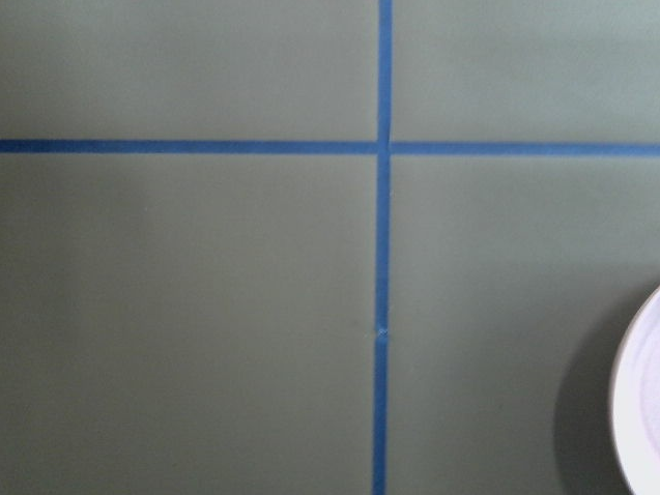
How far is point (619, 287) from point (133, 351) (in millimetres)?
355

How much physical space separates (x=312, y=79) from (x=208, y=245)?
142 millimetres

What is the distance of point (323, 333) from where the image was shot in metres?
0.348

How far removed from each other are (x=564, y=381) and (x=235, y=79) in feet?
1.059

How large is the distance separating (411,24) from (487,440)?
30.6 cm

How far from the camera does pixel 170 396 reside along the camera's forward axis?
34.7 cm

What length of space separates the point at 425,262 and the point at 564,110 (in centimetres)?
14.9

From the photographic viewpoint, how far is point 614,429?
32.8 cm

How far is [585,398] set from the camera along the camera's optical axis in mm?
348

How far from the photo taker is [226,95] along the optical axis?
348 millimetres

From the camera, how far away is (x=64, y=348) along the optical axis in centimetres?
34.7

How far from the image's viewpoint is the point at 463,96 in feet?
1.143

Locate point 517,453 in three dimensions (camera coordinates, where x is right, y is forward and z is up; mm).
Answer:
(136, 347, -149)

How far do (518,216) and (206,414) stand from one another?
10.50 inches

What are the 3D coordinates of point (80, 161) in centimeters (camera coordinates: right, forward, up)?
(-18.0, 34.7, 6.2)

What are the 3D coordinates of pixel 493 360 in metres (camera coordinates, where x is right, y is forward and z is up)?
(0.118, 0.348, -0.082)

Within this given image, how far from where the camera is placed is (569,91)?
349mm

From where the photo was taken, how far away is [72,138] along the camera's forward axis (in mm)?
348
